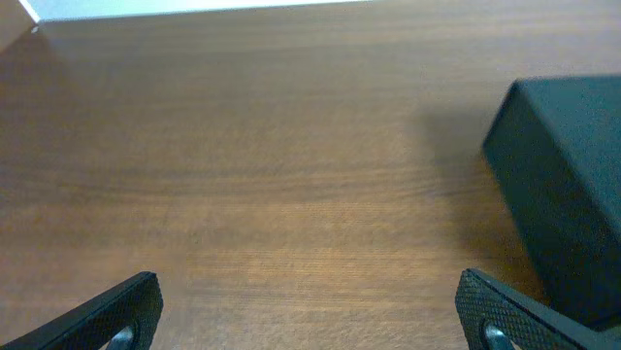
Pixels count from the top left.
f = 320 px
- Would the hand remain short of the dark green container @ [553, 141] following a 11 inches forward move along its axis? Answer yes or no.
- No
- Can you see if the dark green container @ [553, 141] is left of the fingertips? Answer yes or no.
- No
